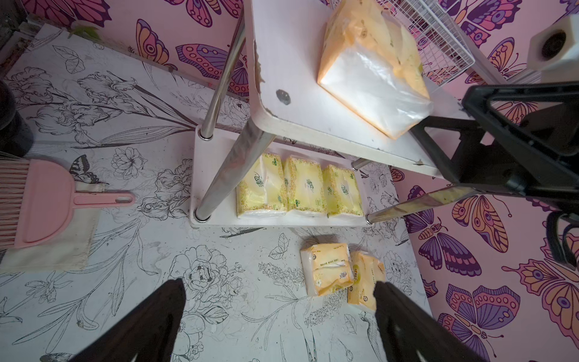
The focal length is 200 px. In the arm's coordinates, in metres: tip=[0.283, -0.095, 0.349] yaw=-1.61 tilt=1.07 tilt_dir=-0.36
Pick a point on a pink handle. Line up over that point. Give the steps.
Pink handle: pixel (85, 200)
Where the gripper would land: (182, 299)
Error right in the picture: about -0.177 m
Error up in the picture: about 0.132 m
Picture right, in the arm's axes = (cos(yaw), sin(yaw)) = (cos(-1.61), sin(-1.61)) = (-0.039, -0.999)
Picture up, in the arm's axes = (-sin(yaw), cos(yaw)) = (0.999, -0.039)
Move = error right * picture right + error up * picture up = -0.177 * (-0.039, -0.999) + 0.132 * (0.999, -0.039) = (0.139, 0.172) m
Goal = tip + move = (0.283, -0.095) + (0.139, 0.172) = (0.422, 0.077) m
Length of the move = sqrt(0.139^2 + 0.172^2) = 0.221 m
Lined up before moving (within 0.02 m)? 0.221 >= 0.02, so no
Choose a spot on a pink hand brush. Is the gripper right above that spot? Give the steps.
Pink hand brush: pixel (39, 198)
Where the gripper would land: (182, 299)
Error right in the picture: about -0.226 m
Error up in the picture: about 0.122 m
Picture right, in the arm's axes = (cos(yaw), sin(yaw)) = (cos(-1.61), sin(-1.61)) = (-0.039, -0.999)
Picture up, in the arm's axes = (-sin(yaw), cos(yaw)) = (0.999, -0.039)
Move = error right * picture right + error up * picture up = -0.226 * (-0.039, -0.999) + 0.122 * (0.999, -0.039) = (0.131, 0.221) m
Goal = tip + move = (0.283, -0.095) + (0.131, 0.221) = (0.414, 0.126) m
Length of the move = sqrt(0.131^2 + 0.221^2) = 0.257 m
Lined up (within 0.02 m)? 0.257 >= 0.02, so no
